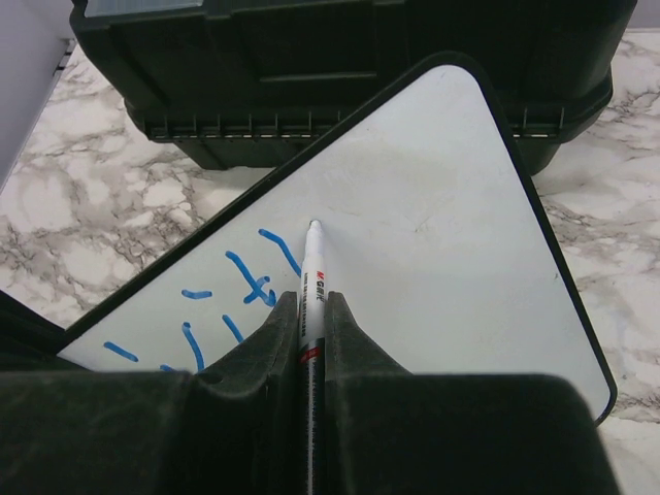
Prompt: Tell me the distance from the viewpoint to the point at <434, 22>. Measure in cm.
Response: The point at <434, 22> sits about 25.0 cm away.

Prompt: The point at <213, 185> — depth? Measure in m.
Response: 0.480 m.

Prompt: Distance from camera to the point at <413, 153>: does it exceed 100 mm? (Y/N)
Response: Y.

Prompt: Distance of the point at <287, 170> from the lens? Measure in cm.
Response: 17.7 cm, roughly.

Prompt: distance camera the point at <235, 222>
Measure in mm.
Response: It's about 177 mm away.

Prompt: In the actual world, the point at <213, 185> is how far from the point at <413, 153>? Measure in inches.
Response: The distance is about 13.5 in.

